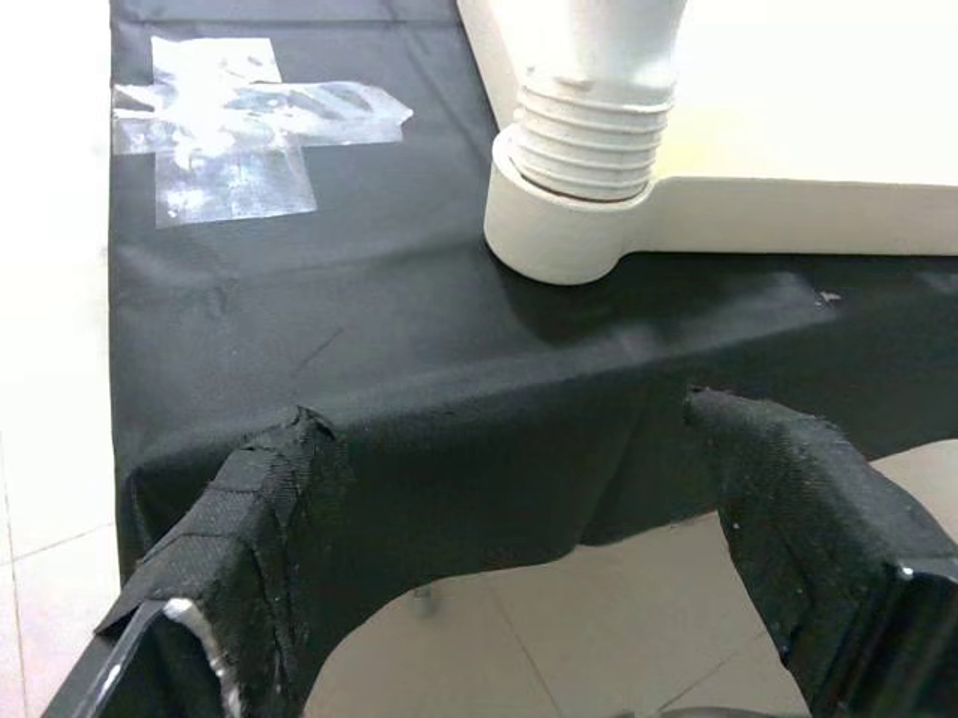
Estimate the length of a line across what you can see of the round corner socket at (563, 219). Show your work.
Actual size ~ 6.1 cm
Endpoints: (489, 188), (631, 247)
Size in the image = sqrt((631 - 489)**2 + (247 - 188)**2) = 154 px
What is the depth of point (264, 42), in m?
0.325
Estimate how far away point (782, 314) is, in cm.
24.6
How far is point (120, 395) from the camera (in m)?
0.179
